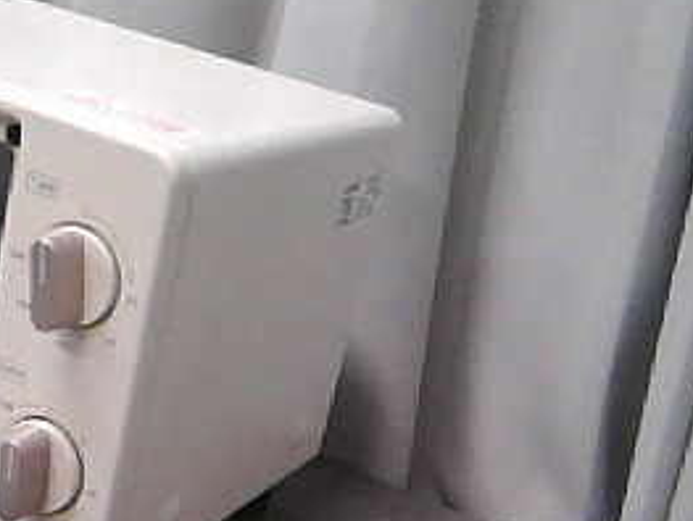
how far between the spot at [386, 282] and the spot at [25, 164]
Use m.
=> 0.29 meters
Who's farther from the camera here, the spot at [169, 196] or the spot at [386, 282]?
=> the spot at [386, 282]
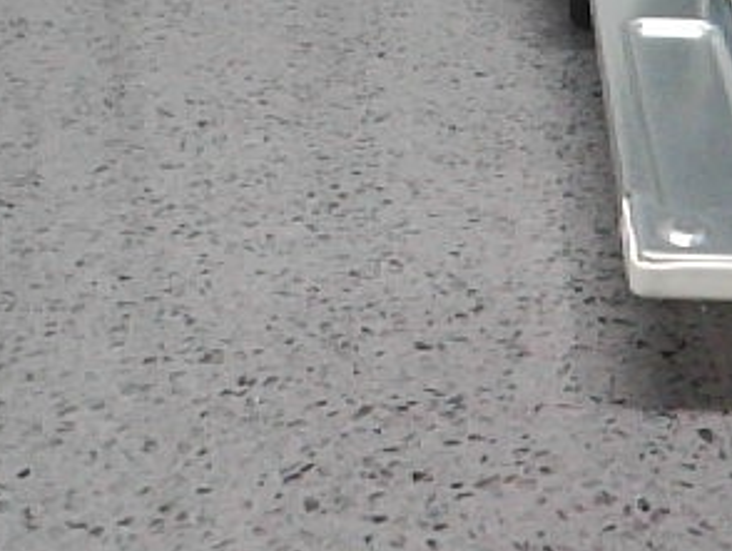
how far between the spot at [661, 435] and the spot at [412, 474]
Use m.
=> 0.04 meters
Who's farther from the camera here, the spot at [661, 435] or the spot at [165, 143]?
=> the spot at [165, 143]
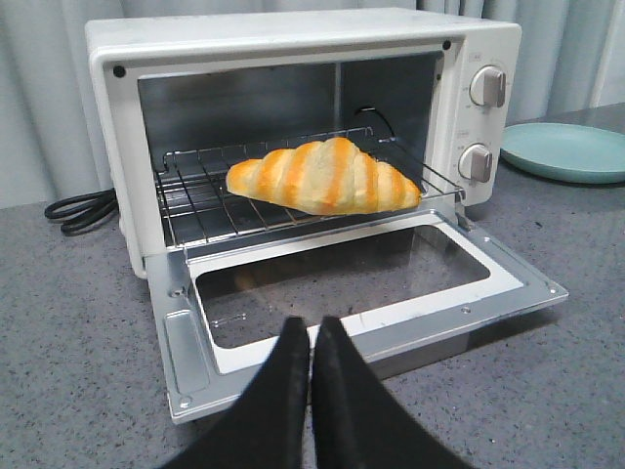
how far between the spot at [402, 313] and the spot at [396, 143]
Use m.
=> 0.24 meters
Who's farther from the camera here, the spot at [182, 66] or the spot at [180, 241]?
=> the spot at [180, 241]
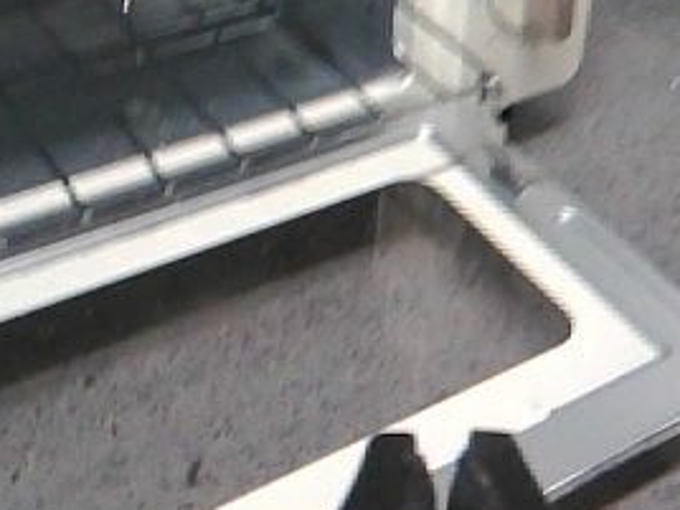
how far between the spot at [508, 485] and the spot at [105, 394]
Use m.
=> 0.30 meters
